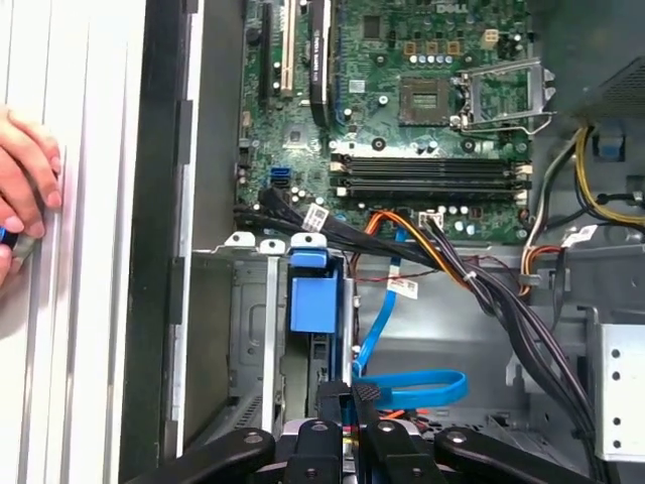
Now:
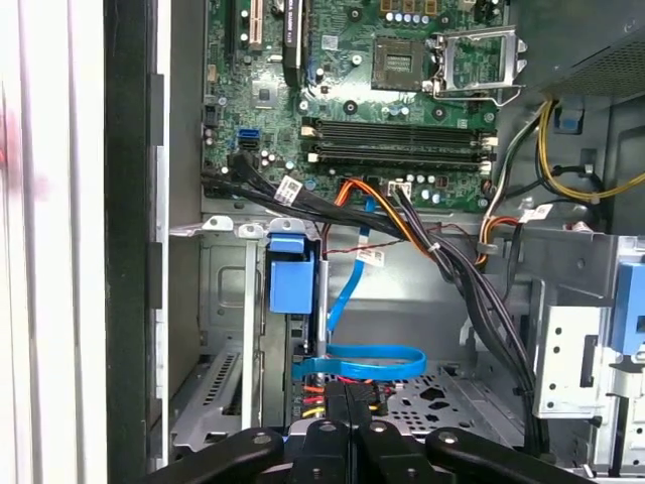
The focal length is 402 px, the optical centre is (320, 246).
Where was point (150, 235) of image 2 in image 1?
[174, 250]
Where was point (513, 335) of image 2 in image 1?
[567, 370]
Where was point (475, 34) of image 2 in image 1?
[499, 69]
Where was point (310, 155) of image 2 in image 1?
[339, 189]
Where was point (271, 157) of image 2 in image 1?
[301, 193]
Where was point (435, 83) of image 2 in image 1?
[463, 117]
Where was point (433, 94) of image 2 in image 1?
[461, 127]
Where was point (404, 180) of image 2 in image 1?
[435, 211]
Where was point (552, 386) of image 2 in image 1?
[617, 421]
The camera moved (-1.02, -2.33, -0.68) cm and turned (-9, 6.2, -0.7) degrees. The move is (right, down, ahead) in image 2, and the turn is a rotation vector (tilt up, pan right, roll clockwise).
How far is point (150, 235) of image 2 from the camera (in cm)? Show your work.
In image 1: (174, 250)
Lens distortion: small
With the camera's turn undone = (174, 250) rotated by (9, -6.2, 0.7) degrees = (121, 183)
Parallax in y = 183 - 235 = -52 px
Pixels from centre = 183 - 246 = -63 px
Depth = (focal length × move down - pixels from centre × move ahead) / parallax = (402 × (-2.33) - (-63) × (-0.68)) / (-52) = (-936.66 - 42.84) / (-52) = -979.5 / (-52) = 18.8 cm
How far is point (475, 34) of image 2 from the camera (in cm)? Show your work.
In image 1: (499, 69)
Lens distortion: small
With the camera's turn undone = (499, 69) rotated by (9, -6.2, 0.7) degrees = (464, -1)
Parallax in y = -1 - 34 = -35 px
Pixels from centre = -1 - 246 = -247 px
Depth = (focal length × move down - pixels from centre × move ahead) / parallax = (402 × (-2.33) - (-247) × (-0.68)) / (-35) = (-936.66 - 167.96) / (-35) = -1104.62 / (-35) = 31.6 cm
